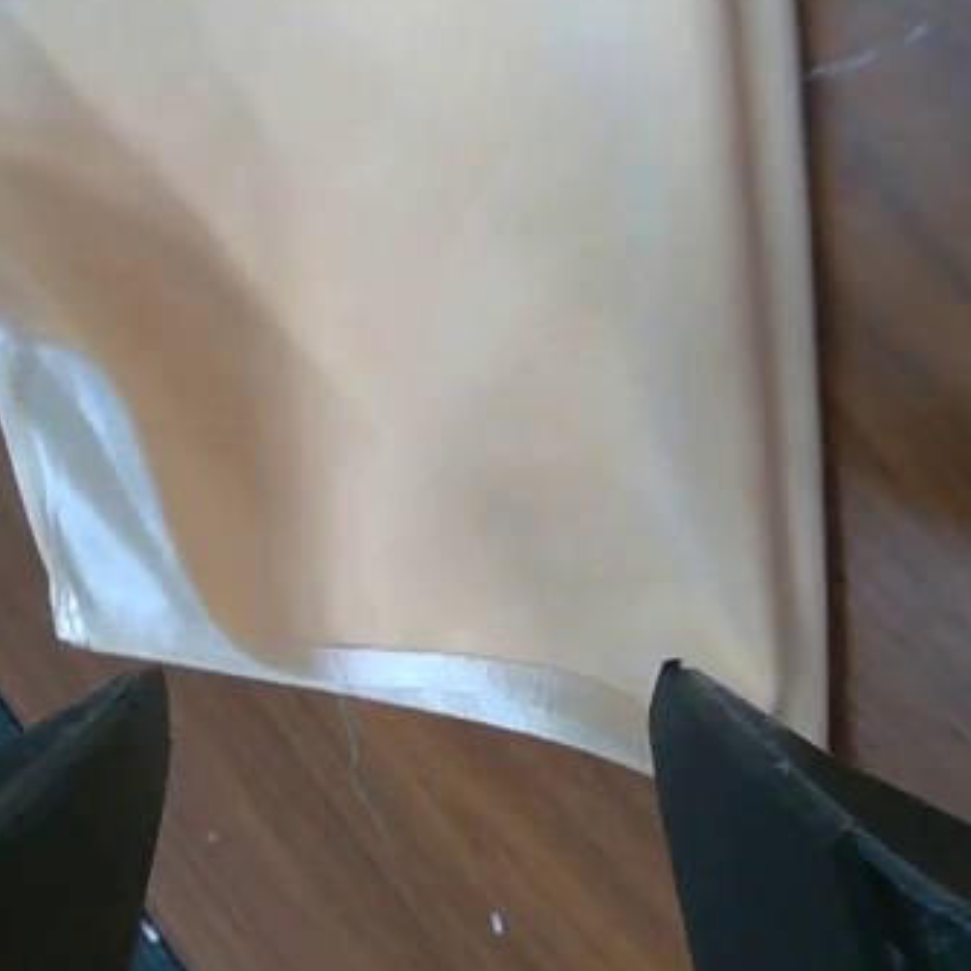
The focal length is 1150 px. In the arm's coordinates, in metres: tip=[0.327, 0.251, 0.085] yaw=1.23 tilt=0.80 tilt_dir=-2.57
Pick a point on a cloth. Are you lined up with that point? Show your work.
Cloth: at (357, 186)
Spot straight below the gripper: (675, 522)
Gap right in the image ≈ -0.072 m
Gap up in the image ≈ 0.052 m
Image right, in the arm's axes = (cos(yaw), sin(yaw)) = (cos(1.23), sin(1.23)) = (0.334, 0.942)
Image up, in the arm's axes = (-sin(yaw), cos(yaw)) = (-0.942, 0.334)
Move = gap right × image right + gap up × image up = -0.072 × (0.334, 0.942) + 0.052 × (-0.942, 0.334) = (-0.073, -0.050) m
New position = tip + move = (0.327, 0.251) + (-0.073, -0.050) = (0.254, 0.201) m
Distance to move = √((-0.073)² + (-0.050)²) = 0.088 m
Lined up (within 0.02 m)? 0.088 ≥ 0.02, so no
